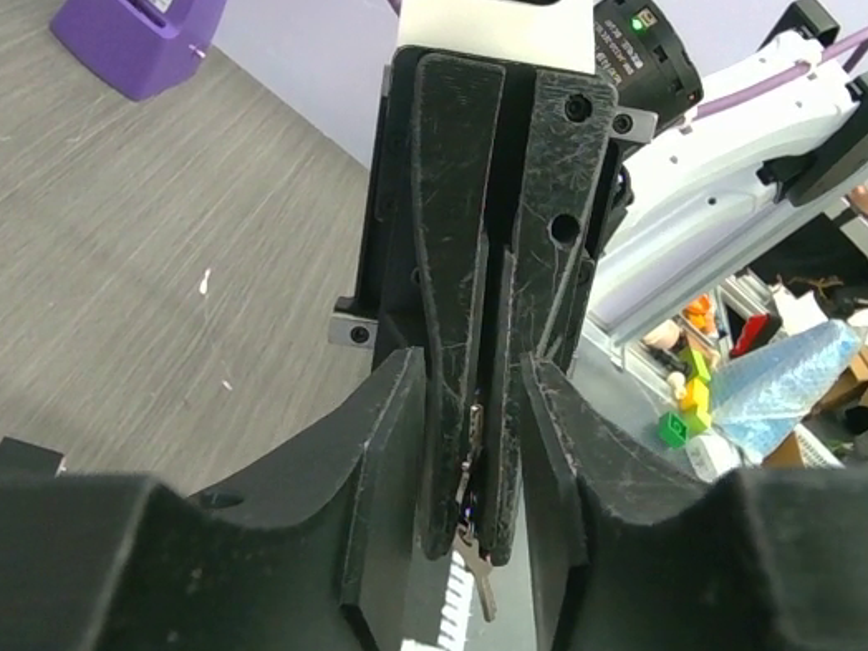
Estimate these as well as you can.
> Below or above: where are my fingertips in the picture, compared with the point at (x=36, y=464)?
above
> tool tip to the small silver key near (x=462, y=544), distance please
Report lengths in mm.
43mm
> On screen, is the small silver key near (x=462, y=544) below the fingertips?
yes
